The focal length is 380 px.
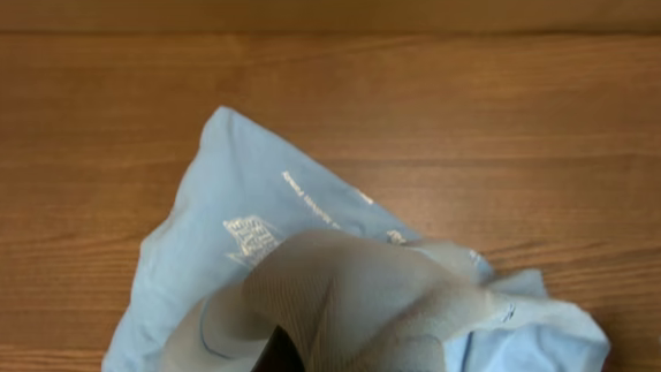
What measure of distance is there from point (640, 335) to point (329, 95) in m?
0.423

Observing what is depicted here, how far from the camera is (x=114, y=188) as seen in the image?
0.424 metres

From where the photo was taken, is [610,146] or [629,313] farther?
[610,146]

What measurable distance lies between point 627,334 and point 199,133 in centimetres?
51.5

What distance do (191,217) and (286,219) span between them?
0.337ft

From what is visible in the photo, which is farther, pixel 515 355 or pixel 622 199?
pixel 622 199

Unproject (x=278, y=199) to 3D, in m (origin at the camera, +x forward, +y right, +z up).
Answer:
(0.421, -0.059, -0.016)

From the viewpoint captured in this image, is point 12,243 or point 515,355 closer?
point 515,355

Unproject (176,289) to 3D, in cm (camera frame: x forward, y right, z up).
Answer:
(39.1, -16.3, -11.0)

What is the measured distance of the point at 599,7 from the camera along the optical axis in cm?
42.0

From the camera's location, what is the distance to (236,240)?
0.407 m

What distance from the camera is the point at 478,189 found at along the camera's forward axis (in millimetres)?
424

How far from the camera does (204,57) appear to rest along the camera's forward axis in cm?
46.0

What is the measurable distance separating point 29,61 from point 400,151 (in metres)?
0.474

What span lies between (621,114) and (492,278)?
253 millimetres

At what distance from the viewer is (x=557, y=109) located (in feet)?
1.461

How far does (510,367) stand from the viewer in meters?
0.370

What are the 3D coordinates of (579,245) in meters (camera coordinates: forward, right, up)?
(0.411, 0.273, -0.066)

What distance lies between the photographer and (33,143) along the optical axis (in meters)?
0.436

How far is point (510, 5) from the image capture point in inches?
16.15

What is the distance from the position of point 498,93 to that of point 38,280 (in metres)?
0.566
